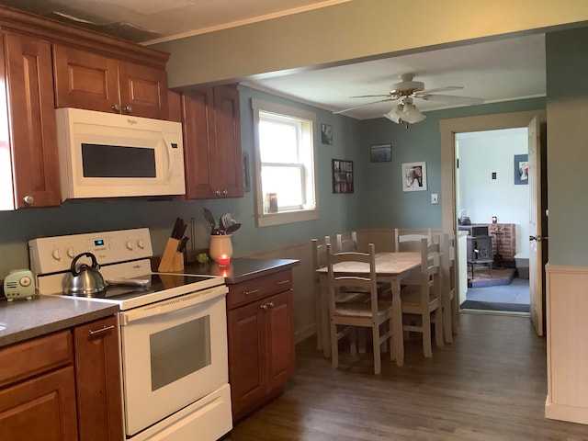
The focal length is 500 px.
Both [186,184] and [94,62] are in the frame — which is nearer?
[94,62]

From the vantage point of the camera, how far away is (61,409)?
6.31ft

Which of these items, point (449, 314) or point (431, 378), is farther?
point (449, 314)

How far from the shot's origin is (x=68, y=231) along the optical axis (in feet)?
8.68

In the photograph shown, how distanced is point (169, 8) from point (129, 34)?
1.60 feet

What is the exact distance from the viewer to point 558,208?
9.45ft

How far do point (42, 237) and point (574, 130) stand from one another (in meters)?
2.90

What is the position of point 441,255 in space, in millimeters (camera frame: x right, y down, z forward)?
(1298, 311, 4430)

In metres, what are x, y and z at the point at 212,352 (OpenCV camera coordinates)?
(-0.44, 0.71, 2.71)

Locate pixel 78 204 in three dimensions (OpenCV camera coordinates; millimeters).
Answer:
(-1163, -87, 2717)

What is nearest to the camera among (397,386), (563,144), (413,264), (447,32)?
(447,32)

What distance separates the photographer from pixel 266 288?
123 inches

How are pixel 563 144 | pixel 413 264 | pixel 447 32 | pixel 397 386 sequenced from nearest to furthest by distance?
pixel 447 32, pixel 563 144, pixel 397 386, pixel 413 264

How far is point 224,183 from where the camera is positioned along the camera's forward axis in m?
3.32

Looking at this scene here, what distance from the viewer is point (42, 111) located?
2.27m

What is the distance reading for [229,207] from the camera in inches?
151

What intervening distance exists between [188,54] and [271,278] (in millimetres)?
1423

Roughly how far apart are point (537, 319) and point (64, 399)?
13.1 feet

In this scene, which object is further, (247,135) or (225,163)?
(247,135)

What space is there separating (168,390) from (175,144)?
134 centimetres

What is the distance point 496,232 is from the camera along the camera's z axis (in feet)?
28.3

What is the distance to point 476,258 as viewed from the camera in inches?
320

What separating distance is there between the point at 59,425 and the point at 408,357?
2.80 metres
